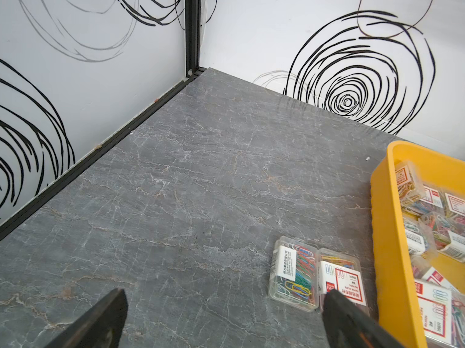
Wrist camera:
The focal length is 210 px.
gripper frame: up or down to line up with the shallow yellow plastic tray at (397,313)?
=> Shift down.
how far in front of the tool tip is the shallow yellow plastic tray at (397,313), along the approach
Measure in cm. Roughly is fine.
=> 6 centimeters.
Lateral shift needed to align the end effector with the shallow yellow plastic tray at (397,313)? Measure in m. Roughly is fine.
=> Estimate: 0.17 meters to the right.
